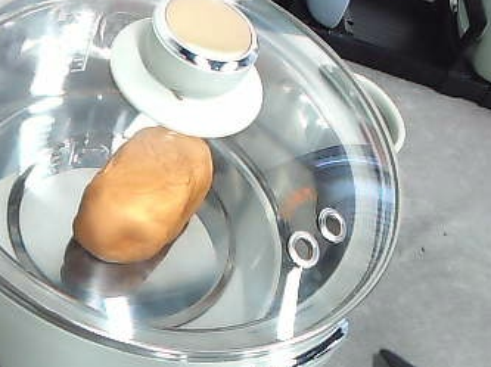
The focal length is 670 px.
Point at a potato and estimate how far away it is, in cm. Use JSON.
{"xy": [142, 198], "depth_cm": 33.4}
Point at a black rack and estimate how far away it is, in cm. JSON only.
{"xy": [391, 31], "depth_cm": 67.0}
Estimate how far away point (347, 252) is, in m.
0.317
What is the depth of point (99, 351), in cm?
24.9
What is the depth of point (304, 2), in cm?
59.2
